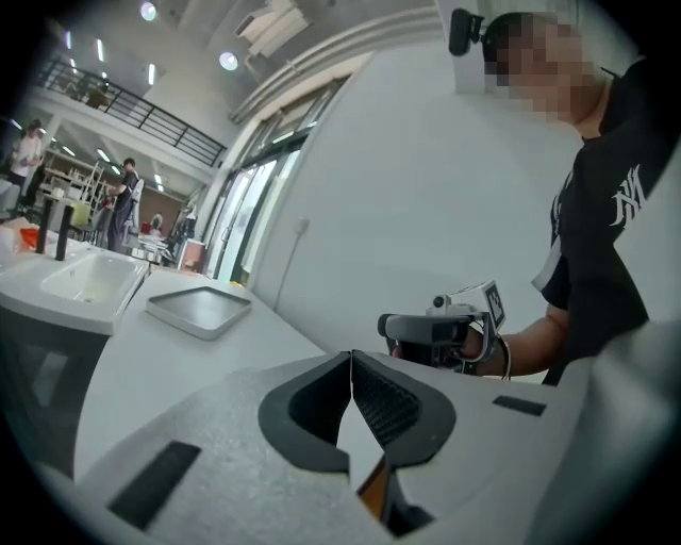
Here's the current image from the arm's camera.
What depth would a depth sensor at the camera report for the point at (324, 308)? [inches] No need to be exact.
33 inches
Need the closer of the point at (367, 152) and the point at (267, 362) to the camera.
the point at (267, 362)
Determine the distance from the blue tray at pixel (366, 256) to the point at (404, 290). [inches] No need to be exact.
I can't spot any blue tray.
